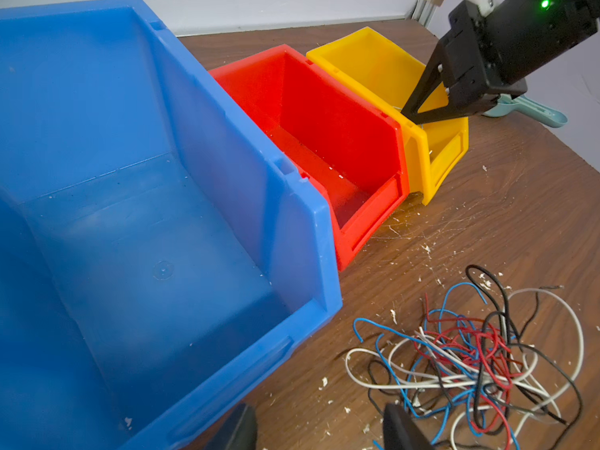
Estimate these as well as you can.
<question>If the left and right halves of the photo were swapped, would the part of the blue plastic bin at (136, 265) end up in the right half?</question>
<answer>Yes.</answer>
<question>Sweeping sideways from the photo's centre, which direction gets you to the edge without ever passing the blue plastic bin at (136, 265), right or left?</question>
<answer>Right.</answer>
